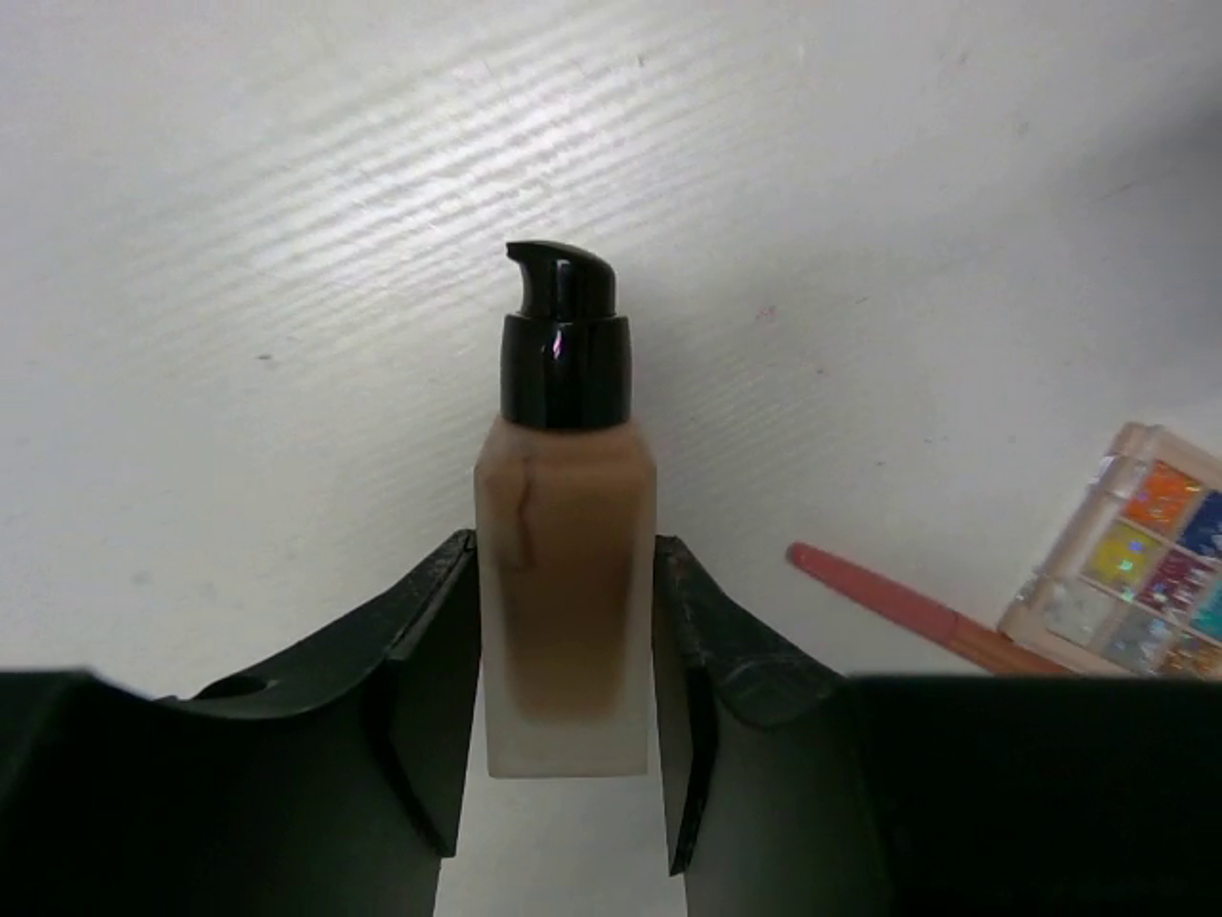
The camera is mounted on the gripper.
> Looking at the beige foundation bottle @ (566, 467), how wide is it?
about 3.0 centimetres
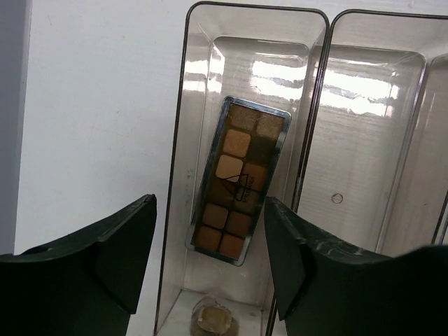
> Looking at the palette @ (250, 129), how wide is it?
about 5.2 centimetres
